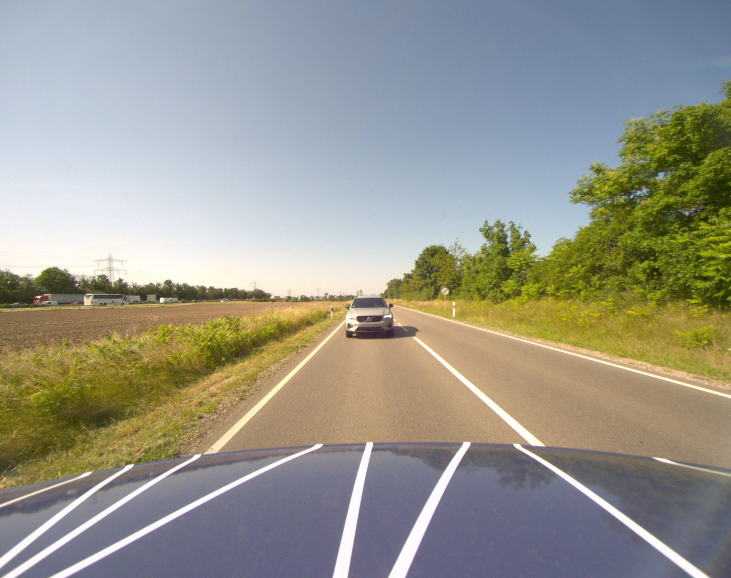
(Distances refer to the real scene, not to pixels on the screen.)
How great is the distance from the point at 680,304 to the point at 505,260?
1113 cm

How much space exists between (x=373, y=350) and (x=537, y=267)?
13030mm

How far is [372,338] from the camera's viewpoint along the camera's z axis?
11.4 m

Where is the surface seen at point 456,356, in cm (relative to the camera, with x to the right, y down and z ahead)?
(246, 184, 766)

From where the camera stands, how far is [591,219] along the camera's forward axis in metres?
12.9

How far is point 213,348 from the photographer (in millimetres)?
7841

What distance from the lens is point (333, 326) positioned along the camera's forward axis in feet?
56.0

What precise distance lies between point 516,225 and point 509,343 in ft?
48.1

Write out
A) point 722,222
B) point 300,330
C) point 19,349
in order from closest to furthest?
point 722,222 → point 19,349 → point 300,330

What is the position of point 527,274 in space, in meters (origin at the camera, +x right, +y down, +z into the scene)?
(9.84, -0.83, 17.24)

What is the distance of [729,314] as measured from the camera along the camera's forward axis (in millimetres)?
7529

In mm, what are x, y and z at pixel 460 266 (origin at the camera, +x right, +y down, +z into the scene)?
(11429, -2594, 34388)

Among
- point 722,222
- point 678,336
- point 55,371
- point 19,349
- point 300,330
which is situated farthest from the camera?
point 300,330

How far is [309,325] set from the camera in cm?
1776

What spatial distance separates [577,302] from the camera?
1392 centimetres

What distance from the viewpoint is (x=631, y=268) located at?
36.8 ft

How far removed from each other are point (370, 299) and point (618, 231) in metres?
10.3

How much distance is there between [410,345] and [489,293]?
1402 cm

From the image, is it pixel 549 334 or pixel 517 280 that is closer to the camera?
pixel 549 334

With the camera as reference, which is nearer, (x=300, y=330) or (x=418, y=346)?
(x=418, y=346)

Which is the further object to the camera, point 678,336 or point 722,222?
point 722,222

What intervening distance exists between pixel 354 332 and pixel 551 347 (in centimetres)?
642

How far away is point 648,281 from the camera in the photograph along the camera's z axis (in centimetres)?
953
